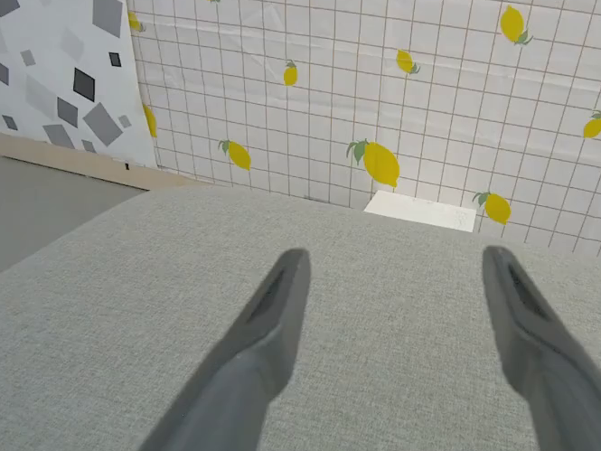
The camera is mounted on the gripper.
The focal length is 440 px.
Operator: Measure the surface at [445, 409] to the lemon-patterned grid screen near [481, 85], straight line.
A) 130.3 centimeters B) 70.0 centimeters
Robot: B
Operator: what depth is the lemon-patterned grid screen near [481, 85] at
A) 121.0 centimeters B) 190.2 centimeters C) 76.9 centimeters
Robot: C
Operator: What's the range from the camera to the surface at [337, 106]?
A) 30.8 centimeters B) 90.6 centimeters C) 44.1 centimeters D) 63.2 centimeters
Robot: B
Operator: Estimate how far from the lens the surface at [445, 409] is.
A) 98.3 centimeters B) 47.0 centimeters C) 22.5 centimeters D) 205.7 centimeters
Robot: C
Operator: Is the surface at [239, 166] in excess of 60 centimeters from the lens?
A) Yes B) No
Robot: A
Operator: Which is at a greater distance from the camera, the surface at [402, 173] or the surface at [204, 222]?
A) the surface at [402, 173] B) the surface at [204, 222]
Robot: A
